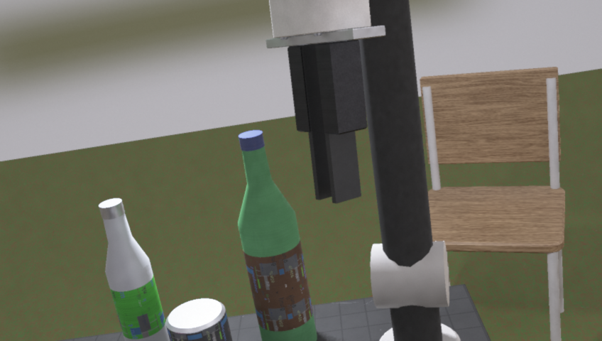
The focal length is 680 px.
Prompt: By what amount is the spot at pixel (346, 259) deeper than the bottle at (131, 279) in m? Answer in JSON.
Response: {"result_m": 2.03}

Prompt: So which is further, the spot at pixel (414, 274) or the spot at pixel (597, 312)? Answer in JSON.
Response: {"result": "spot at pixel (597, 312)"}

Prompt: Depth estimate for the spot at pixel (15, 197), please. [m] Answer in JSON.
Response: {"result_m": 4.50}

